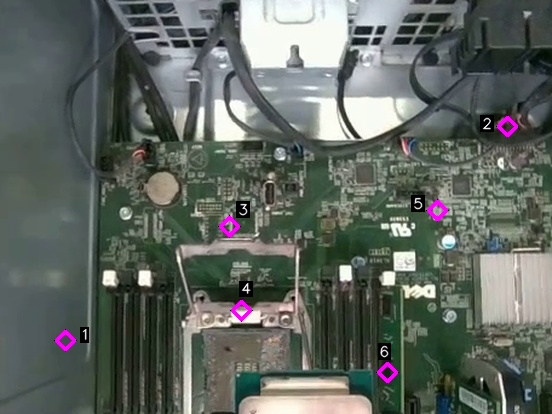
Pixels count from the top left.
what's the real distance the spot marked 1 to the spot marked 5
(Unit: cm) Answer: 22 centimeters
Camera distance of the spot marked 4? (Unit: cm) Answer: 28 centimeters
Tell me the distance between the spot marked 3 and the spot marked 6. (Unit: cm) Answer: 12 centimeters
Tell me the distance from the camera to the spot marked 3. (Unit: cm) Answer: 29 centimeters
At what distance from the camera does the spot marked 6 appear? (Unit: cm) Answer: 26 centimeters
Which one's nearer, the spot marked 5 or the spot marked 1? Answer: the spot marked 1
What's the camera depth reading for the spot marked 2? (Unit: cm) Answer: 29 centimeters
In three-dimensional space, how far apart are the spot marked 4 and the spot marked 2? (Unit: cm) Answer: 19 centimeters
